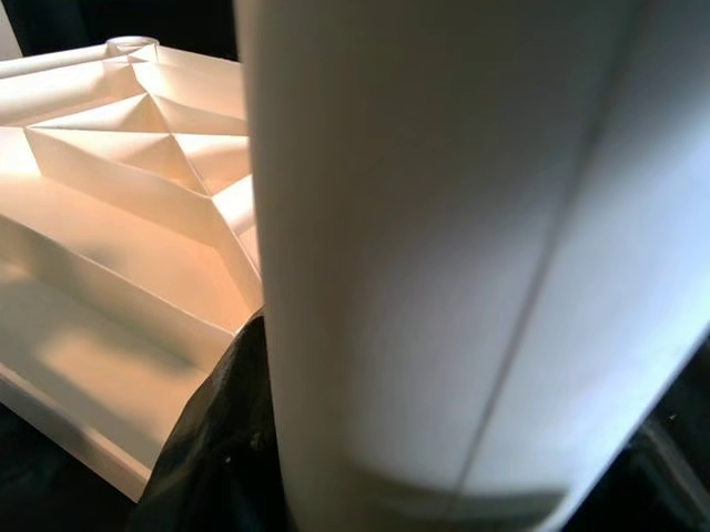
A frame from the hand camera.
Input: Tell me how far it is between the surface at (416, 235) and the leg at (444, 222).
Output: 0.003 m.
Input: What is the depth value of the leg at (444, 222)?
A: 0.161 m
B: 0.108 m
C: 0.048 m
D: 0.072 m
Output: C
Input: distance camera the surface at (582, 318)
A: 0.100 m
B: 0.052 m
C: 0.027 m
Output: B
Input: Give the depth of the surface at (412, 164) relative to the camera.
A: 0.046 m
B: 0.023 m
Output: A
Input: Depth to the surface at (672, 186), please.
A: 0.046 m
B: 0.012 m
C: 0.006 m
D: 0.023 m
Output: A
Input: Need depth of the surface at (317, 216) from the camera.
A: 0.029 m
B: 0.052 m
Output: B
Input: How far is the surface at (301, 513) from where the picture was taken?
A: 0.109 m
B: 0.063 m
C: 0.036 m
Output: B
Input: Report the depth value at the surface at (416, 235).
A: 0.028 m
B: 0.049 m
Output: B
